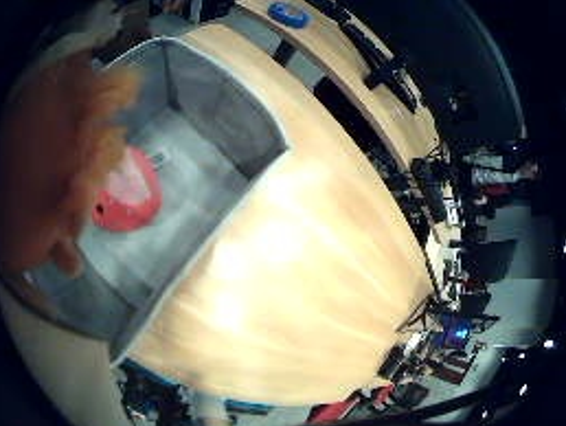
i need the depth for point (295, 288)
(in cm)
Roughly 33.3 cm from the viewpoint.
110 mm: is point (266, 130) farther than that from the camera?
Yes.
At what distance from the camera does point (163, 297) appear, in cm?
The camera is 10.8 cm from point (163, 297).
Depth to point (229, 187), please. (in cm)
Roughly 26.4 cm.
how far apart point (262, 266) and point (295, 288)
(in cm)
Roughly 9.1 cm in a straight line.
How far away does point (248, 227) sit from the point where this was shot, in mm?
Close to 297 mm.
